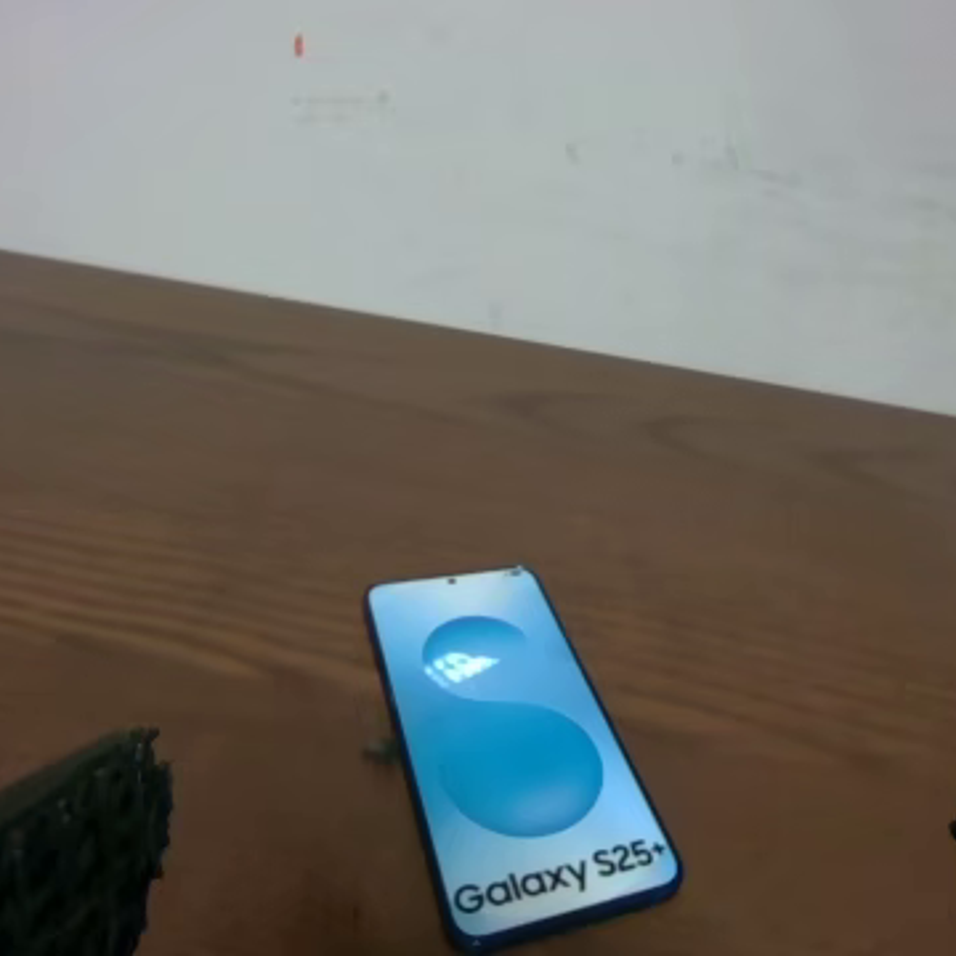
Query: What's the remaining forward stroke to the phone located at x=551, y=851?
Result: 11.6 cm
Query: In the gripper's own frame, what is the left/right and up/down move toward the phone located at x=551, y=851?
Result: left by 0.6 cm, down by 14.7 cm
